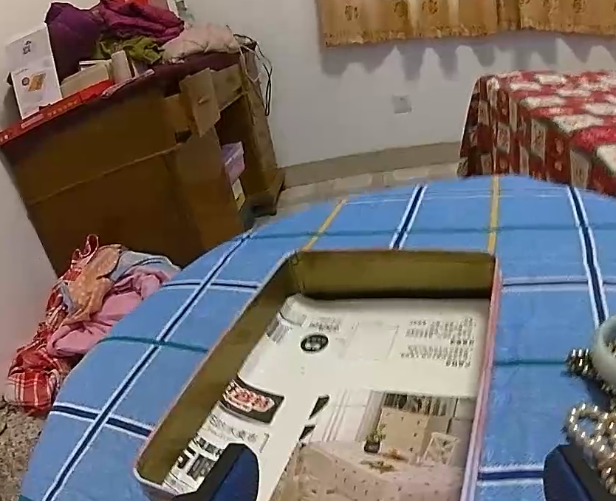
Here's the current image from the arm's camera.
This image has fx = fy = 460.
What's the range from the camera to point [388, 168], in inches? The depth is 91.5 in.
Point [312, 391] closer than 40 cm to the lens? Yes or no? yes
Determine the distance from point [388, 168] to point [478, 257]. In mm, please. The distance is about 2120 mm.
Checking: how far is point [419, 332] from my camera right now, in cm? The camera is 28.4 cm from point [419, 332].
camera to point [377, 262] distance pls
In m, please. It's about 0.306 m away.
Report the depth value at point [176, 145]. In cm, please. Its depth is about 116.2 cm.
